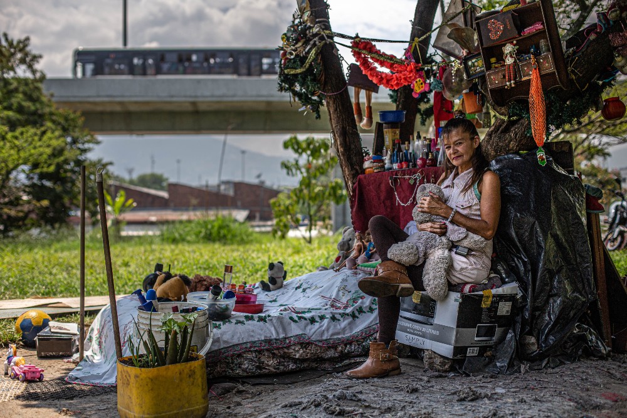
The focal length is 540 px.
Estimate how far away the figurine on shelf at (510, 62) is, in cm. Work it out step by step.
Endpoints: (509, 42), (509, 87)
True size ≈ 32.9 cm
Size in pixels = 87 − 42 = 45 px
Depth = focal length × true size ÷ size in pixels = 540 × 32.9 ÷ 45 = 394.8 cm
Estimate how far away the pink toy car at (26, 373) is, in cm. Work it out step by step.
Endpoints: (9, 373), (43, 373)
True size ≈ 25.5 cm
Size in pixels = 43 − 9 = 34 px
Depth = focal length × true size ÷ size in pixels = 540 × 25.5 ÷ 34 = 405.0 cm
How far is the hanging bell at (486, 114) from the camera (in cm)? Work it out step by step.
Endpoints: (486, 104), (486, 128)
True size ≈ 22.4 cm
Size in pixels = 128 − 104 = 24 px
Depth = focal length × true size ÷ size in pixels = 540 × 22.4 ÷ 24 = 504.0 cm
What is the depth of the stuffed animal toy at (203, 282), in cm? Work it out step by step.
Endpoints: (191, 283), (222, 281)
True size ≈ 27.6 cm
Size in pixels = √((222 − 191)² + (283 − 281)²) = 31 px
Depth = focal length × true size ÷ size in pixels = 540 × 27.6 ÷ 31 = 480.8 cm
